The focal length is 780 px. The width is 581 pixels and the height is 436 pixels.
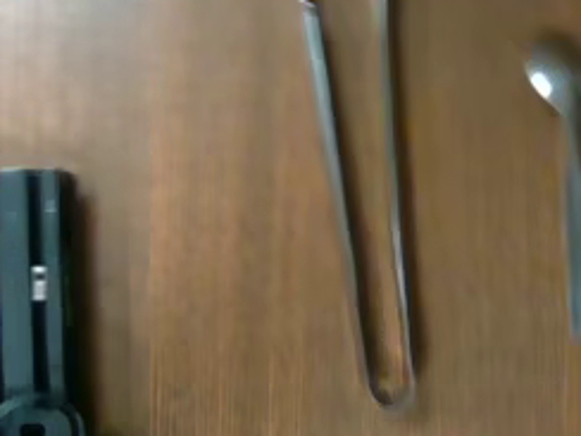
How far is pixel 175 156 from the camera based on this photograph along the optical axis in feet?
1.160

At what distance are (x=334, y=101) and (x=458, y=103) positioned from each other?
2.19 inches

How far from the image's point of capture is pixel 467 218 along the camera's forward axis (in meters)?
0.349

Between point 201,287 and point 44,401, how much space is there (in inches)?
3.27

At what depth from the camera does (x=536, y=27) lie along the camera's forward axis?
0.352 meters

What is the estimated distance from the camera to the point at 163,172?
0.353 meters

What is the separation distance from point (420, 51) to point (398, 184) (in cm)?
6.1

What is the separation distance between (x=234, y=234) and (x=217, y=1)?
0.105 meters

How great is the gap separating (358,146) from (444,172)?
1.59 inches

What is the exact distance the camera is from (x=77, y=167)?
35.4cm

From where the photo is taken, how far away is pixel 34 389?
322mm

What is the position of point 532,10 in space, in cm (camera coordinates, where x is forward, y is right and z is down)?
(35.3, 10.9, -9.3)

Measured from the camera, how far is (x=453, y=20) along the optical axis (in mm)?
353

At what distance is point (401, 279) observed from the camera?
0.347 metres

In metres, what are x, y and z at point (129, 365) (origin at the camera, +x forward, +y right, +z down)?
(0.349, -0.073, 0.067)

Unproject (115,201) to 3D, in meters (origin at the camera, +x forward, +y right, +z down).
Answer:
(0.353, -0.079, -0.007)

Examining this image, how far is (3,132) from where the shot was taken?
1.168 feet

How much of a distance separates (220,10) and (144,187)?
0.283 ft
